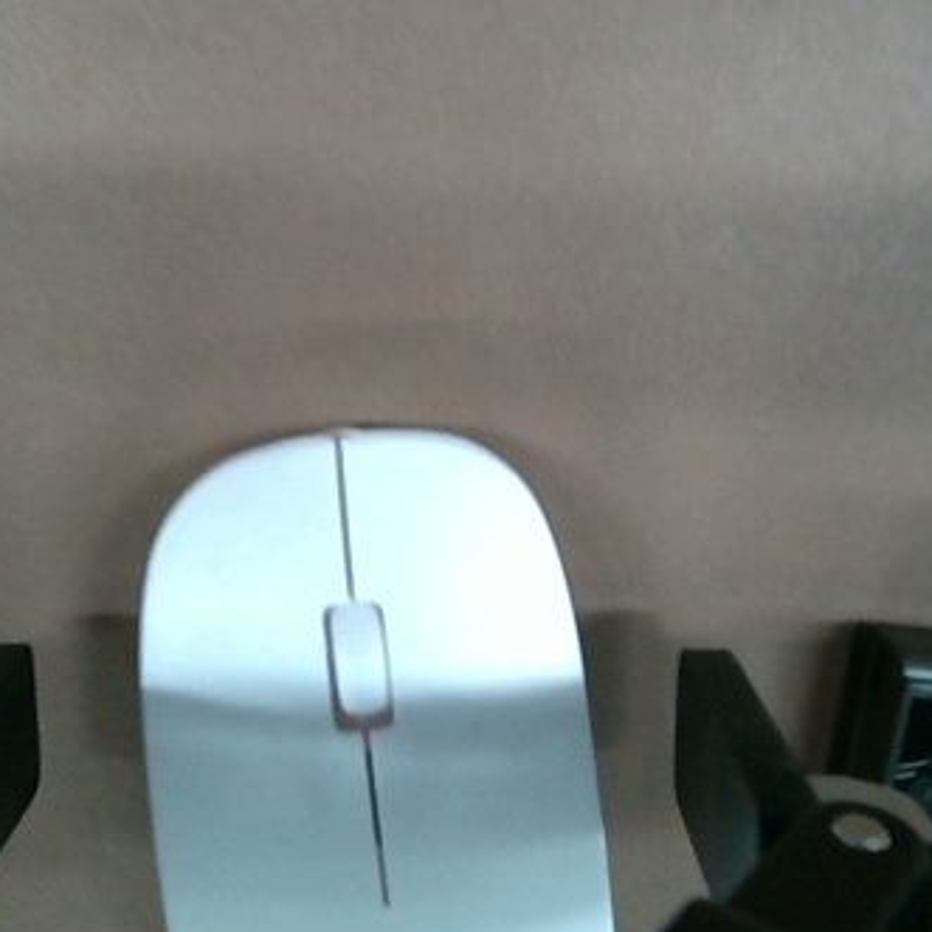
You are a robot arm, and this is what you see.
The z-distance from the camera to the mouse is 13 cm.
